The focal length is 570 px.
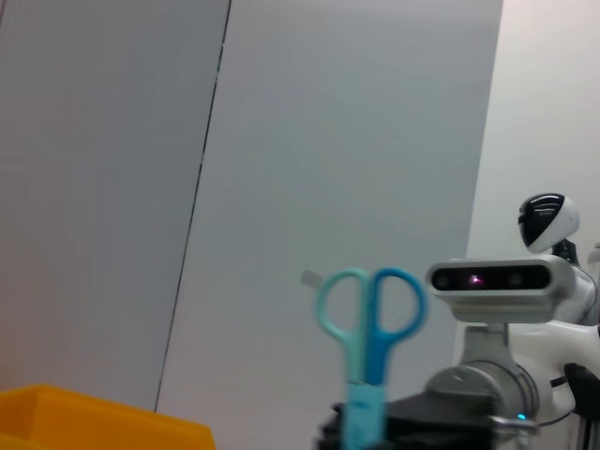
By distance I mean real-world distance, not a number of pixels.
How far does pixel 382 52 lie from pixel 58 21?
44.6 centimetres

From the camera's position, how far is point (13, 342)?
54.8 centimetres

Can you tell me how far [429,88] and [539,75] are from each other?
200.4 centimetres

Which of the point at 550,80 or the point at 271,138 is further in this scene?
the point at 550,80

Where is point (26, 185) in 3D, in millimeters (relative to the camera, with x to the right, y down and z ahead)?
(-250, -40, 539)

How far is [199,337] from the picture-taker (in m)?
0.832

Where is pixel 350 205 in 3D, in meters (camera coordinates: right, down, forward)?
(0.080, -0.031, 0.808)

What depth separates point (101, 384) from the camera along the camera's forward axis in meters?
0.693

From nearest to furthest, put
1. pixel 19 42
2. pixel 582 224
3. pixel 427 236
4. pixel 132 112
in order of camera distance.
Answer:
pixel 19 42 → pixel 132 112 → pixel 427 236 → pixel 582 224

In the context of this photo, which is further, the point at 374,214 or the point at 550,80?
the point at 550,80

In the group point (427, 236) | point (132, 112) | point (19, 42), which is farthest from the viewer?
point (427, 236)

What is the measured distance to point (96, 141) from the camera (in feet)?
2.055

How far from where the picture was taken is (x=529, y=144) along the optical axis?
98.41 inches

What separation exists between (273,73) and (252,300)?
0.336m

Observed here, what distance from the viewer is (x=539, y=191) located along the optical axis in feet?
8.102

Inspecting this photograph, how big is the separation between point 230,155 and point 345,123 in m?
0.176

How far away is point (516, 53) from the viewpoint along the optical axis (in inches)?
101.14

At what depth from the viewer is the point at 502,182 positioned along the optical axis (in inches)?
98.68

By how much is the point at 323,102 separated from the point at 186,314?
369 mm

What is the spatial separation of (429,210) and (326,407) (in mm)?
305

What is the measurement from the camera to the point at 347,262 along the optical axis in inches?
31.56

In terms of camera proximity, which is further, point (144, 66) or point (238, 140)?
point (238, 140)

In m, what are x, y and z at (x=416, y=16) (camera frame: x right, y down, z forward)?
(0.174, -0.300, 0.816)
